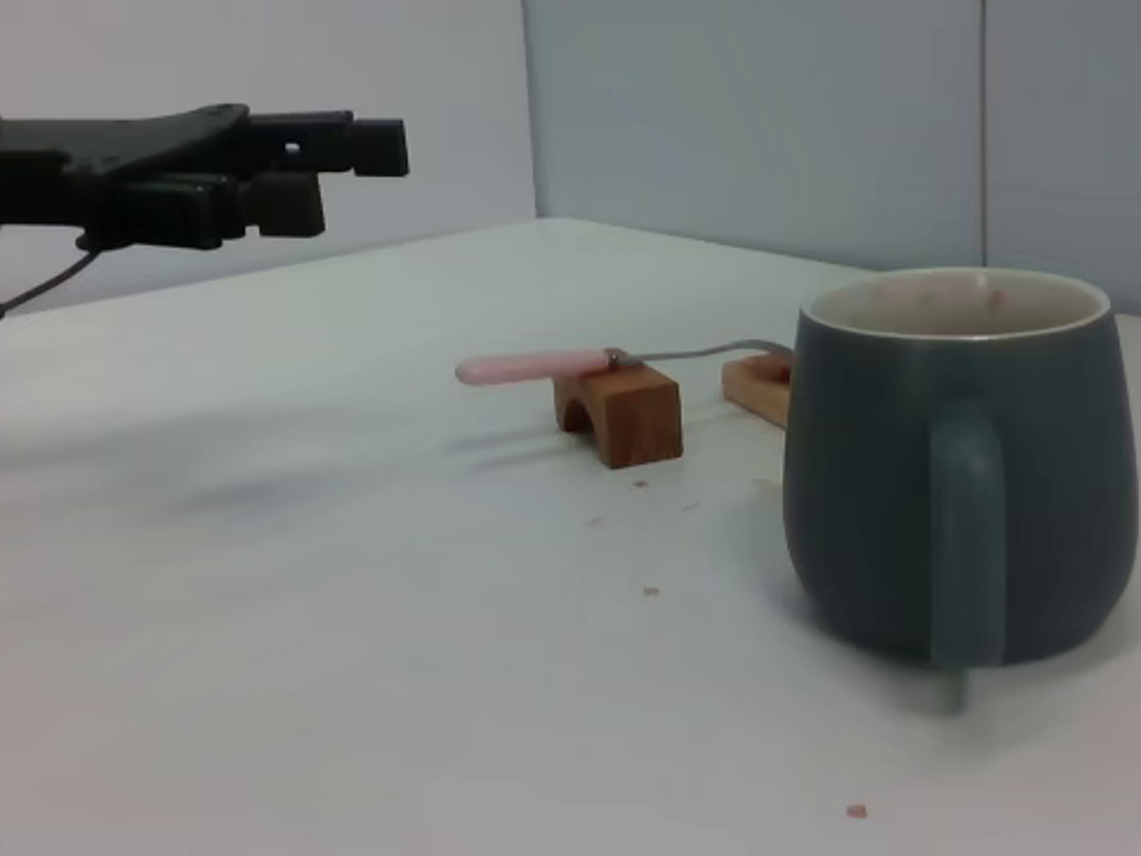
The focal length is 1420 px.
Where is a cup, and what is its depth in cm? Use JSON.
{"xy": [960, 449], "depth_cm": 32.7}
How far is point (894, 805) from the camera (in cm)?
31.1
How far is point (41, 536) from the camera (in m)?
0.504
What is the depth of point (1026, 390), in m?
0.340
